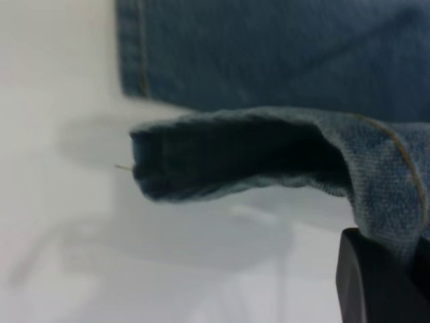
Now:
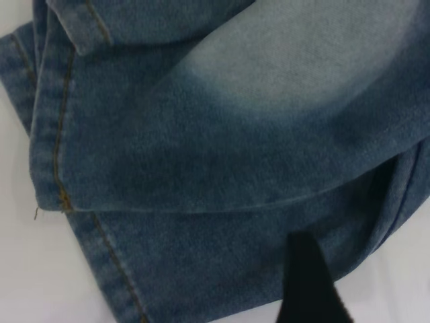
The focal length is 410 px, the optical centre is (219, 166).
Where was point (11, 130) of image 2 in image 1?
out of view
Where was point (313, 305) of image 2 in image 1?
on the gripper
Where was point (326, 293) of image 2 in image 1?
on the gripper
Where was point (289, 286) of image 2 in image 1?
on the gripper
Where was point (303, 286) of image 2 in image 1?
on the gripper
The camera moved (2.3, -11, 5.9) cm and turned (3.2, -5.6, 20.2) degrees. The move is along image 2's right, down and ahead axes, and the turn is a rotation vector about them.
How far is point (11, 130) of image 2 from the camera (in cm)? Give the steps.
In image 1: out of view, so can't triangulate
Depth by eye ≈ 22.6 cm
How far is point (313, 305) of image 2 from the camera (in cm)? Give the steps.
In image 1: it moves with the camera, so can't triangulate
Depth by eye ≈ 8.6 cm
